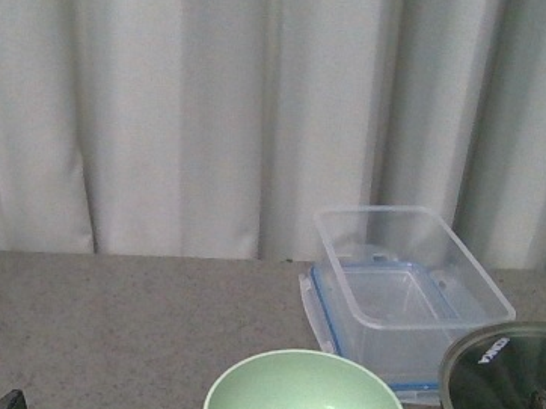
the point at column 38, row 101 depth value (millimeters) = 585
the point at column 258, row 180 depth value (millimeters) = 649
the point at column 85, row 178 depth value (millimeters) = 648
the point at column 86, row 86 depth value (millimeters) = 604
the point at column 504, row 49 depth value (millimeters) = 638
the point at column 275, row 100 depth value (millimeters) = 626
